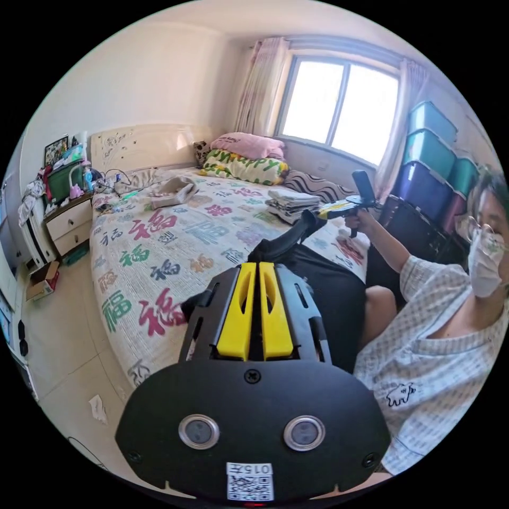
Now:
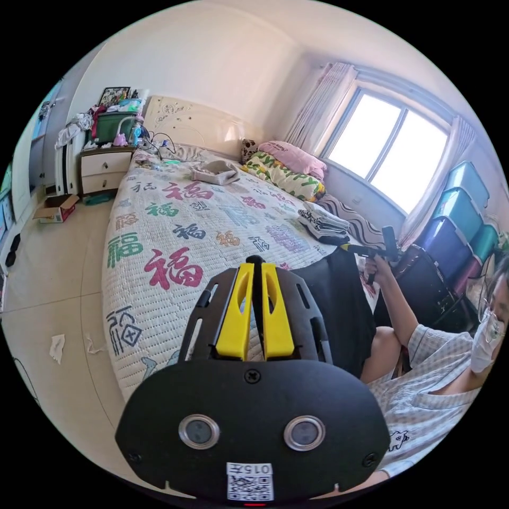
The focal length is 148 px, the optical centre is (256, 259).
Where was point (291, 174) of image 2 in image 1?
[251, 162]
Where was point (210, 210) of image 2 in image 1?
[178, 238]
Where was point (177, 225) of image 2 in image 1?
[153, 267]
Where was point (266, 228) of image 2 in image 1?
[236, 235]
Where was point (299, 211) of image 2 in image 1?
[266, 202]
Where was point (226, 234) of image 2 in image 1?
[198, 259]
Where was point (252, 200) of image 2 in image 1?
[216, 208]
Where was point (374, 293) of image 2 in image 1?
[362, 258]
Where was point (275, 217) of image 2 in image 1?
[244, 218]
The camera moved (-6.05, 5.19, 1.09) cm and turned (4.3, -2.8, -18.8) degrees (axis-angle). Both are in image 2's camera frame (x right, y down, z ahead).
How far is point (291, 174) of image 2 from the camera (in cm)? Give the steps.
Match in image 1: (251, 162)
Lens distortion: too large to triangulate
Depth by eye ≈ 142.2 cm
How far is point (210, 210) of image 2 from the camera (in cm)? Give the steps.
Match in image 1: (178, 238)
Lens distortion: too large to triangulate
Depth by eye ≈ 49.8 cm
